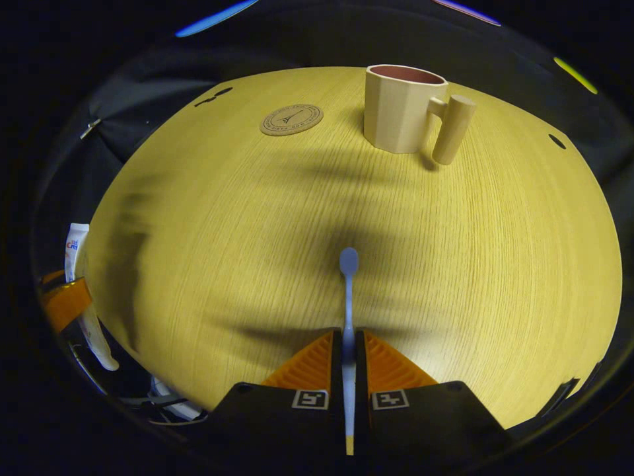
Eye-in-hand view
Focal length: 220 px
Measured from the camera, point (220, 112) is 32.4cm away.
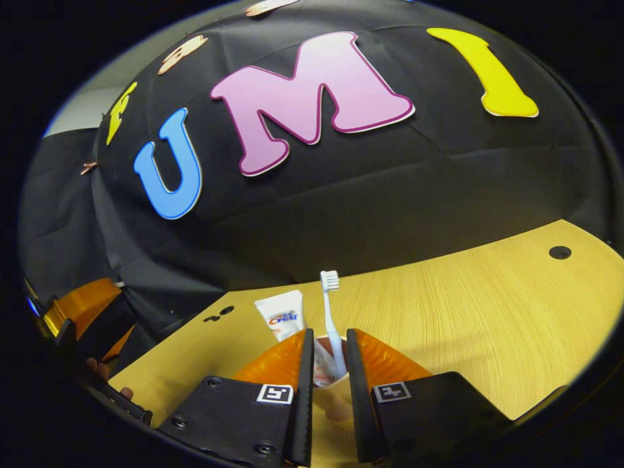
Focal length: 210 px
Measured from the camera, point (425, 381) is 5.7cm away.
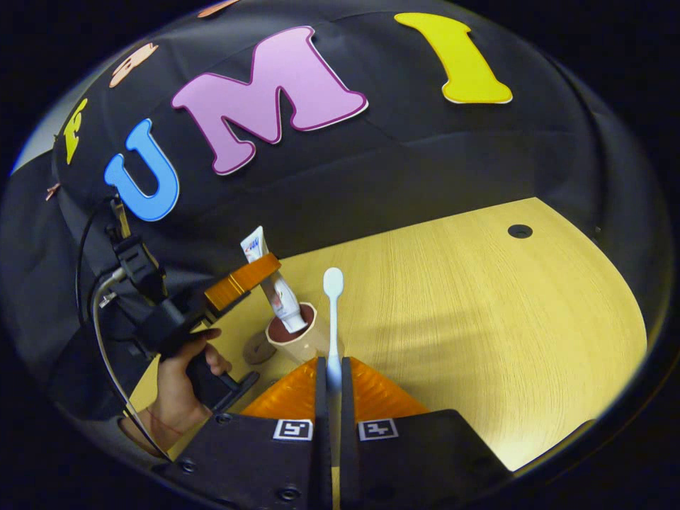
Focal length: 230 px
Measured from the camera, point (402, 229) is 53.8cm away.
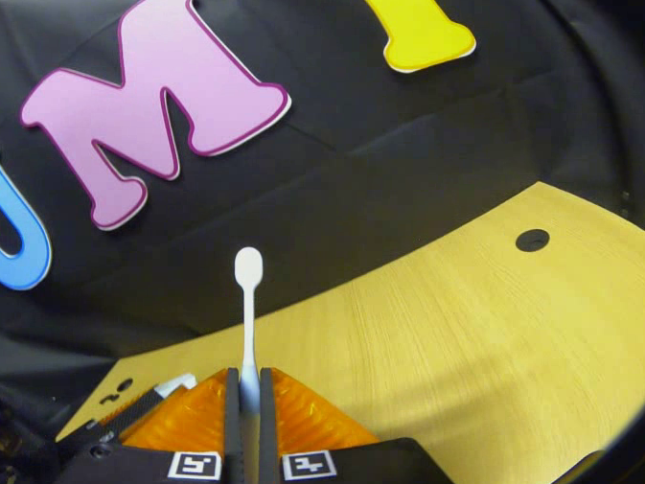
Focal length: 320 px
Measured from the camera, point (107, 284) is 47.1cm away.
